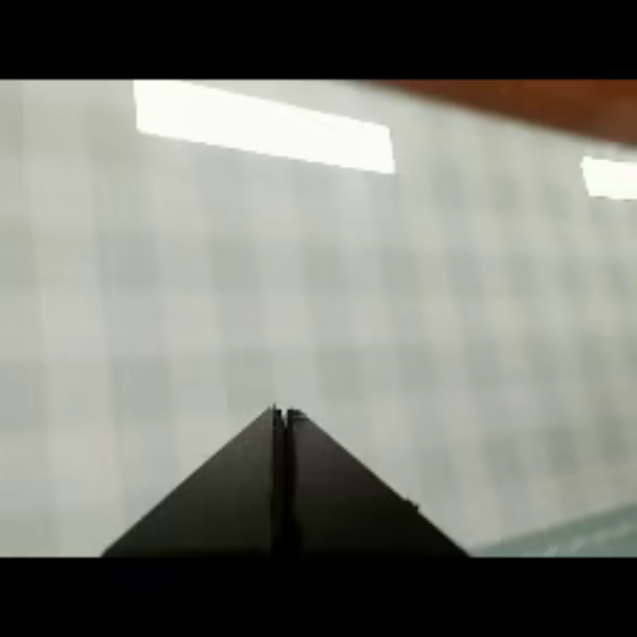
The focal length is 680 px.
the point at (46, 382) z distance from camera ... 0.406 m
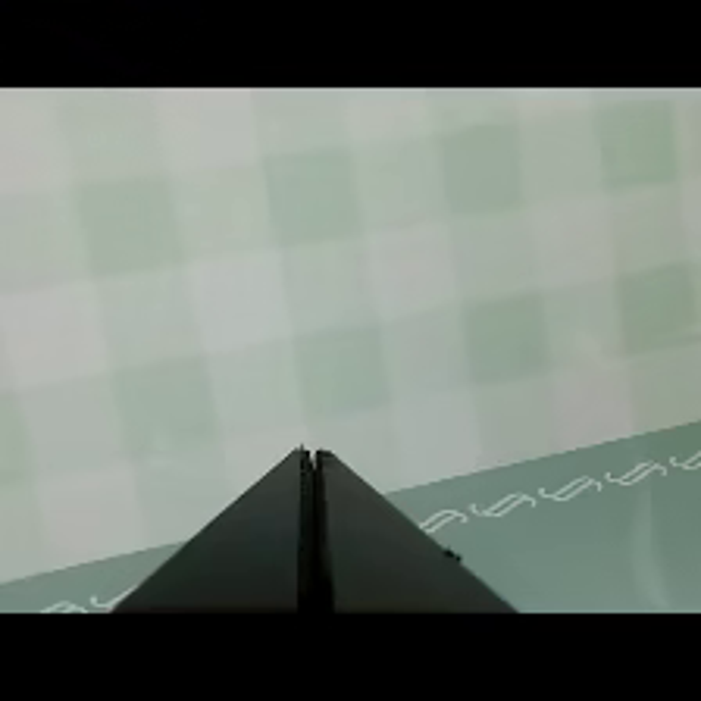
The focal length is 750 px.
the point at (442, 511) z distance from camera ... 0.350 m
